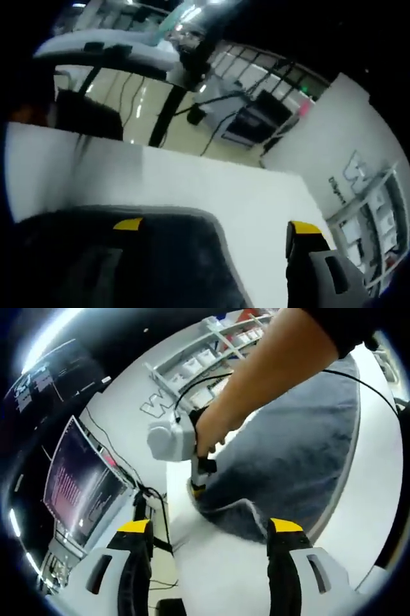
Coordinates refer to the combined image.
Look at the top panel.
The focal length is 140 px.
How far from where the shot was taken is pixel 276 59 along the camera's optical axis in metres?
2.95

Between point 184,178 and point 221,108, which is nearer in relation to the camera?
point 184,178

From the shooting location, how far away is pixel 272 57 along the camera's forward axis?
3.06m

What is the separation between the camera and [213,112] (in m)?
2.00

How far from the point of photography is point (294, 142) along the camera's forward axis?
2119mm

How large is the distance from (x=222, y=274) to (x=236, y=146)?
7.264ft

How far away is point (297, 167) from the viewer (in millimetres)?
2062

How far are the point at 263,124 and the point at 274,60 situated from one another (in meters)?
2.84

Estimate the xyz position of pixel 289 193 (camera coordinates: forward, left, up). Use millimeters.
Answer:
(377, -241, -108)

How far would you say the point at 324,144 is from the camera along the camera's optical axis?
1.71m

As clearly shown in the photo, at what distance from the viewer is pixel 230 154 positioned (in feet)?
6.79

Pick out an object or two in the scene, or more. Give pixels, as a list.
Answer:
- towel [160,256]

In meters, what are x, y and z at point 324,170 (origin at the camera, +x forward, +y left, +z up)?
(1.707, -1.829, -0.179)

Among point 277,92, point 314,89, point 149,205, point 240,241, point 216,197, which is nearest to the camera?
point 149,205

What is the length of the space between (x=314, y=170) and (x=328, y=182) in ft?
1.08

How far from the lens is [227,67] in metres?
4.42

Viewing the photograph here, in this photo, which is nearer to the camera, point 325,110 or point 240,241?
point 240,241

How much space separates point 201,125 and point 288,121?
4.904 feet
